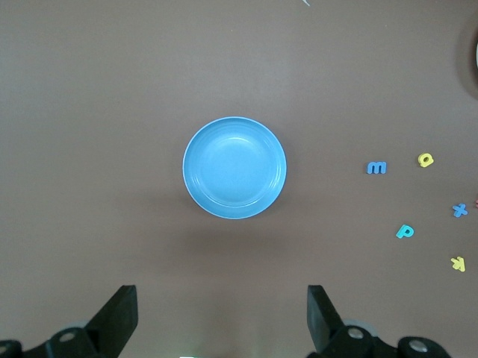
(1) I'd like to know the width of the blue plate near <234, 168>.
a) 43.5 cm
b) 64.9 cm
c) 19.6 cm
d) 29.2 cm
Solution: c)
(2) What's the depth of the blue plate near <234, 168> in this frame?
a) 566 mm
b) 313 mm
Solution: a)
